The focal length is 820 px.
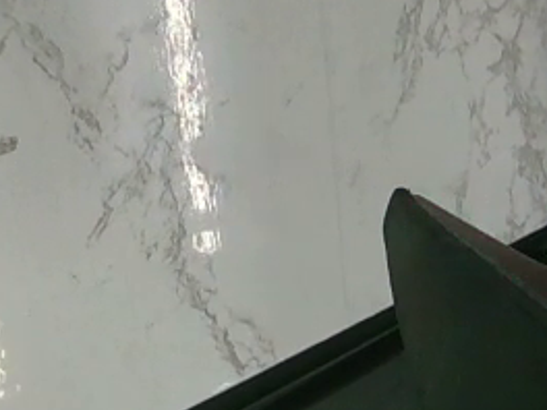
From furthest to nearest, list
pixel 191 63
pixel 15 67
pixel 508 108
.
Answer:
pixel 508 108 > pixel 191 63 > pixel 15 67

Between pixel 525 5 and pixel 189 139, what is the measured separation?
0.25 metres

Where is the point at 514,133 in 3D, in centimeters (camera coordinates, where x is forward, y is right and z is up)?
(51.0, 14.3, 4.4)

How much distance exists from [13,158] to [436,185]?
0.25 metres

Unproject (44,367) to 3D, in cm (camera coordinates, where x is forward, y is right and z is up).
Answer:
(32.1, -9.1, -6.4)

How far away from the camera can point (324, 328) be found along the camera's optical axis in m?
0.43

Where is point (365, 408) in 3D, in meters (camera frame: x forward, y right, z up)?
(0.457, 0.047, -0.107)

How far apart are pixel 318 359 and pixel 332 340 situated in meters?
0.01

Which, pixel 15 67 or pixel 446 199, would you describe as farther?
pixel 446 199

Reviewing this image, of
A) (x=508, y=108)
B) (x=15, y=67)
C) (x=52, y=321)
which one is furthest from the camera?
(x=508, y=108)

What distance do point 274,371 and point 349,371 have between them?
53mm

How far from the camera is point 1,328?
0.999 ft

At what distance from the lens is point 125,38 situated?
316 mm

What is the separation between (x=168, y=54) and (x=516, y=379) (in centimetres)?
25.4

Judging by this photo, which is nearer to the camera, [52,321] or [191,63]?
[52,321]

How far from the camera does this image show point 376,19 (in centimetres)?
41.2

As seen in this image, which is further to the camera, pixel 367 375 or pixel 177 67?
pixel 367 375

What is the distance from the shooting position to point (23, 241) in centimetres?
30.3

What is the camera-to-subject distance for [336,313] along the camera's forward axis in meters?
0.43

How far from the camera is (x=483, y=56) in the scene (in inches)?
18.79

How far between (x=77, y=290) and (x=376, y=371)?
0.20 m

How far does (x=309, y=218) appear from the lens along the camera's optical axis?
0.41 m

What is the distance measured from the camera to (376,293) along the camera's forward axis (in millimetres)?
450
